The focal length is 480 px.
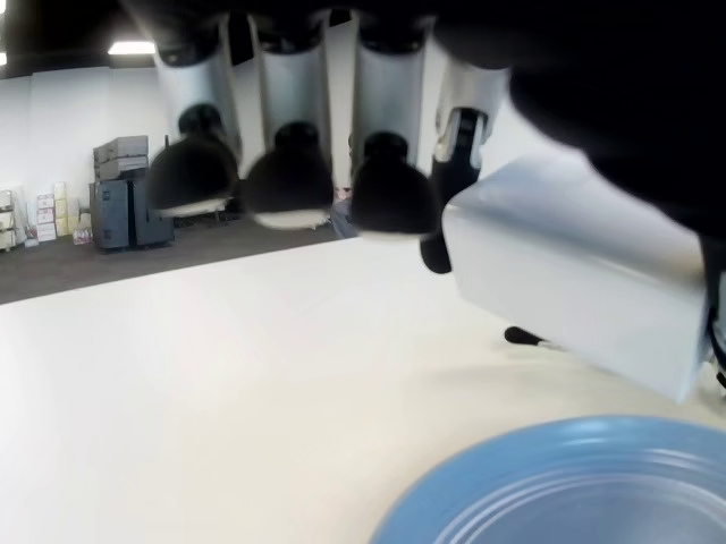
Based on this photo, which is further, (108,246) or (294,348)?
(108,246)

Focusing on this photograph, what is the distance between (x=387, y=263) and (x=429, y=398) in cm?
38.0

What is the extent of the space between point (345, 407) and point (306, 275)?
31.5cm

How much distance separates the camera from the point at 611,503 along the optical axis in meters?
0.155

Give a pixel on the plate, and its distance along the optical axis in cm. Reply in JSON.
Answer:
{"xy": [567, 487], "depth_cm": 16.7}

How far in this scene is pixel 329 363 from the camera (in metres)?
0.319

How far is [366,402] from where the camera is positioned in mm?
263

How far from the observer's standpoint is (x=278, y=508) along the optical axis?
0.171 meters

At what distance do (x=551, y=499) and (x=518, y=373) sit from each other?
143 mm

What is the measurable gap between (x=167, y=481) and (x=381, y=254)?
54.1 centimetres

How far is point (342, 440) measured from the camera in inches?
8.80

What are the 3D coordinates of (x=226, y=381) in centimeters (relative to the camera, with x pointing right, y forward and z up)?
(-8.5, 28.6, -6.3)

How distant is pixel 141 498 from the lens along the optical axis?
167 millimetres

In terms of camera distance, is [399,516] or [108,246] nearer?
[399,516]

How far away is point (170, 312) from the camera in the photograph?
417 mm

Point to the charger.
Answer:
(572,272)

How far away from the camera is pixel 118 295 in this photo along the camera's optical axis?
46.8cm

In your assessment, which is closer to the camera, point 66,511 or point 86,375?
point 66,511

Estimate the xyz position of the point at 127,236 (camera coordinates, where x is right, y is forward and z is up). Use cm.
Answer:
(-232.8, 426.3, 44.5)
